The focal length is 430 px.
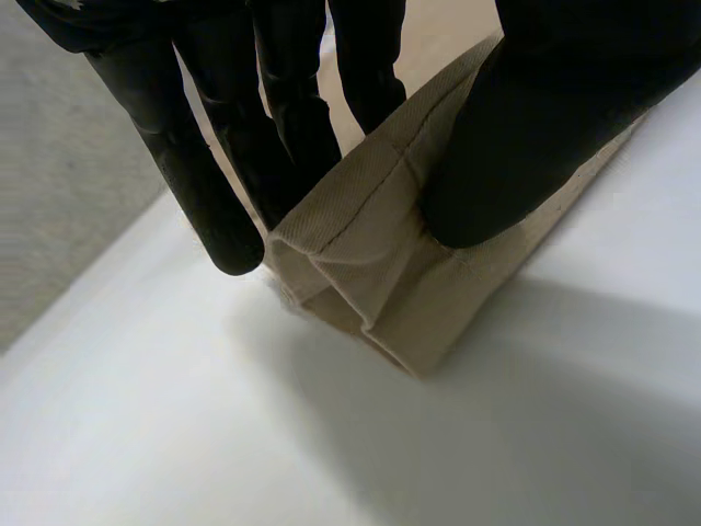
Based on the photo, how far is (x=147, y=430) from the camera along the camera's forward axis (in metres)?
0.268

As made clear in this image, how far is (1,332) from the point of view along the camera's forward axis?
523 mm

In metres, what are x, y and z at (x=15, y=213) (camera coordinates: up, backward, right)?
(0.064, -0.512, -0.403)

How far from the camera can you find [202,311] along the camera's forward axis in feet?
1.073

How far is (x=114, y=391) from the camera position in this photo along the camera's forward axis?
31.2cm

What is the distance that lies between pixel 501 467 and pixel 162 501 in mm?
177

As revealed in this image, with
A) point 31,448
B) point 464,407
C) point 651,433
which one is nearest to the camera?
point 651,433

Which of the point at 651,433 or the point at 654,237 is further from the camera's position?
the point at 654,237

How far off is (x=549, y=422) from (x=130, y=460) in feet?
0.778

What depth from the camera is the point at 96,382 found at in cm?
33.1

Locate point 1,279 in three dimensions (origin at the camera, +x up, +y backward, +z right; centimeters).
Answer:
(-1.6, -51.5, -42.3)

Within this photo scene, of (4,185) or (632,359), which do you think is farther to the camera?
(4,185)

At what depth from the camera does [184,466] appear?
235mm

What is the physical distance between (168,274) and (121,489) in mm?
196

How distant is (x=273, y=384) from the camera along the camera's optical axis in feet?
0.806

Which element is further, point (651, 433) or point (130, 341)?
point (130, 341)

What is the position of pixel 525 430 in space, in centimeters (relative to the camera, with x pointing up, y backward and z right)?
(-6.4, -16.7, 6.8)

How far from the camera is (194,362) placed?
0.292 meters

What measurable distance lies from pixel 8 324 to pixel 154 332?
32.8 centimetres

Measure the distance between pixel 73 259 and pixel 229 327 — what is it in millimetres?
378

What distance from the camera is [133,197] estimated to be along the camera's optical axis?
580 mm

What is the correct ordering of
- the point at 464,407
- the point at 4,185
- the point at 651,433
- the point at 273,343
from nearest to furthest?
1. the point at 651,433
2. the point at 464,407
3. the point at 273,343
4. the point at 4,185

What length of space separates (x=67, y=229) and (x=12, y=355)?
0.530 ft
